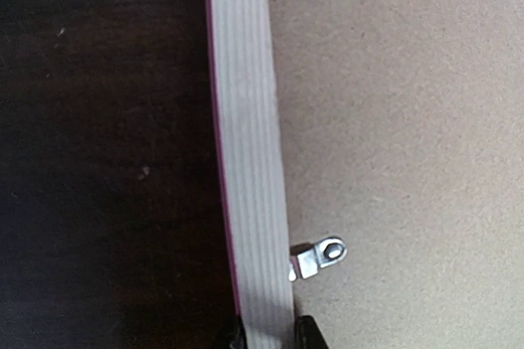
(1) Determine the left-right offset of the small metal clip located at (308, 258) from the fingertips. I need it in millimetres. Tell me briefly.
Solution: Close to 12 mm right.
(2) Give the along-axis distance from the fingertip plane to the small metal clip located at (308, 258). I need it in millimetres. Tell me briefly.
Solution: Around 15 mm forward.
